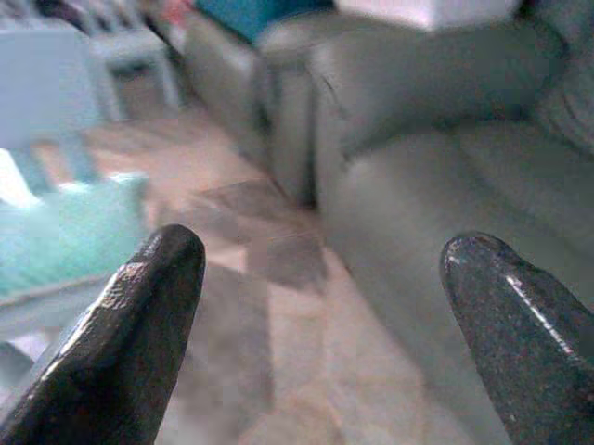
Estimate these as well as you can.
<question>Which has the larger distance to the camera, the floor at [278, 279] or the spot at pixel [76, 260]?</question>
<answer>For the floor at [278, 279] versus the spot at pixel [76, 260], the deeper object is the floor at [278, 279].</answer>
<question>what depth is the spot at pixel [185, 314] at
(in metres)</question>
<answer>In camera coordinates, the spot at pixel [185, 314] has a depth of 0.083 metres.</answer>
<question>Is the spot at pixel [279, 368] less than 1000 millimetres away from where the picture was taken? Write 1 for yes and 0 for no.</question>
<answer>1</answer>
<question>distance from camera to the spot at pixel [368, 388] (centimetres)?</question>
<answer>Measured from the camera, the spot at pixel [368, 388] is 82.2 centimetres away.</answer>
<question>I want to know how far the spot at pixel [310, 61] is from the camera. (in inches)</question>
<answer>The distance from the camera to the spot at pixel [310, 61] is 31.9 inches.</answer>
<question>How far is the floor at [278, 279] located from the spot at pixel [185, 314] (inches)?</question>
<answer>A string stretched from the floor at [278, 279] to the spot at pixel [185, 314] would measure 38.2 inches.</answer>
